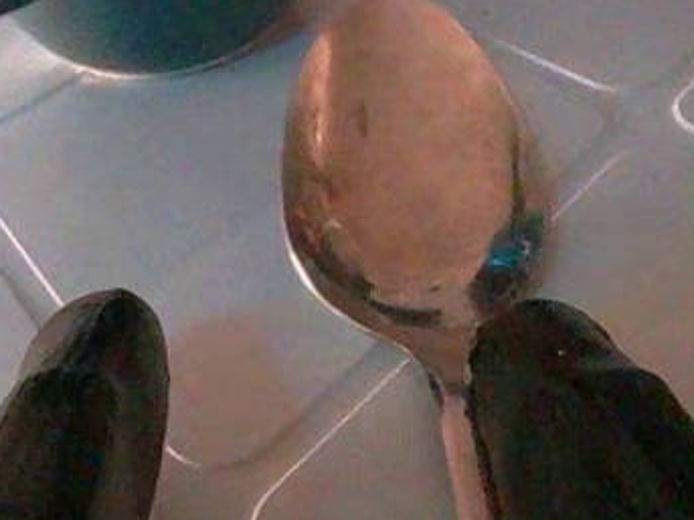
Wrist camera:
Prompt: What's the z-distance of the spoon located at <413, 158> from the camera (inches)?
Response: 5.2 inches.

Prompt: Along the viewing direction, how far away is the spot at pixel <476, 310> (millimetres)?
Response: 124 millimetres.

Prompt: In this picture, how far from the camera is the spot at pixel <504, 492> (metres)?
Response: 0.096 metres.

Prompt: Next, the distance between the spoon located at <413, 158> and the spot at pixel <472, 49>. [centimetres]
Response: 3.1 centimetres.

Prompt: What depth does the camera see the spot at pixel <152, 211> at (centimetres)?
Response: 14.5 centimetres.

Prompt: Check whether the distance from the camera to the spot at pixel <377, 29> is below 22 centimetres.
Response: Yes.

